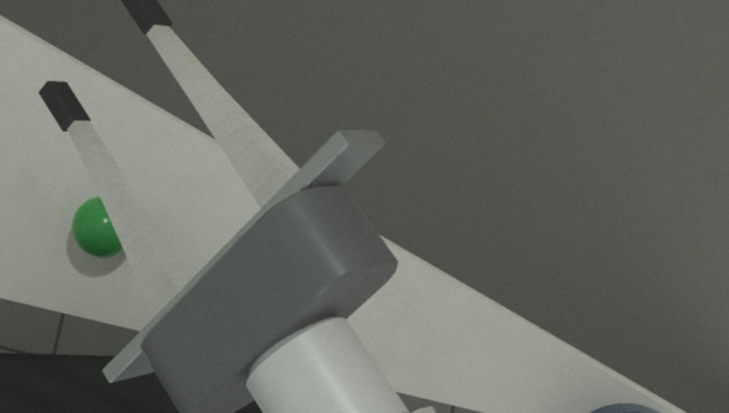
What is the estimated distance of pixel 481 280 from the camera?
1500mm

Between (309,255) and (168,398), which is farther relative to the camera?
(168,398)

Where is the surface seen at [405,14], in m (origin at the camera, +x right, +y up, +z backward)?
(0.051, 0.238, -1.484)

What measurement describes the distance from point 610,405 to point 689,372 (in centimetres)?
77.3

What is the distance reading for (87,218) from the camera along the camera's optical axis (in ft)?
2.43

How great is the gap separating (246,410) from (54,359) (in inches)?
7.46

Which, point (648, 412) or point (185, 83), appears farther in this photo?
point (648, 412)

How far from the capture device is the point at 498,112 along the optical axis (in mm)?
1490

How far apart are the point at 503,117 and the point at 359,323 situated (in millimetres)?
753

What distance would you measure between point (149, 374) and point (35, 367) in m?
0.07

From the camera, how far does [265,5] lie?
1483mm

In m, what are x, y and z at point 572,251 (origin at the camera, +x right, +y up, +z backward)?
(0.259, -0.056, -1.498)

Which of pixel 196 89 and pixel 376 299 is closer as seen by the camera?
pixel 196 89

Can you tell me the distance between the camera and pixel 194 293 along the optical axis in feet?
1.30

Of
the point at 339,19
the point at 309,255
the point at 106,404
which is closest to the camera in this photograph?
the point at 309,255

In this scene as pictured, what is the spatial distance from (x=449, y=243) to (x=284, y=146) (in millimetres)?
239

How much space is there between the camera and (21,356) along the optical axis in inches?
30.33

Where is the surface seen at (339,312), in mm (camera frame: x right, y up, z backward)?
(-8, -36, -404)

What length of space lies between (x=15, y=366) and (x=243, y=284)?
1.302 ft

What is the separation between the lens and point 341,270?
1.221 feet

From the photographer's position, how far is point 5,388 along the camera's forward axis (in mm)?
671

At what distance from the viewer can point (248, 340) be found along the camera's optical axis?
1.267 feet

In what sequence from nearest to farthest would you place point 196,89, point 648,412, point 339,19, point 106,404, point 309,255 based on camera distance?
point 309,255 → point 196,89 → point 106,404 → point 648,412 → point 339,19
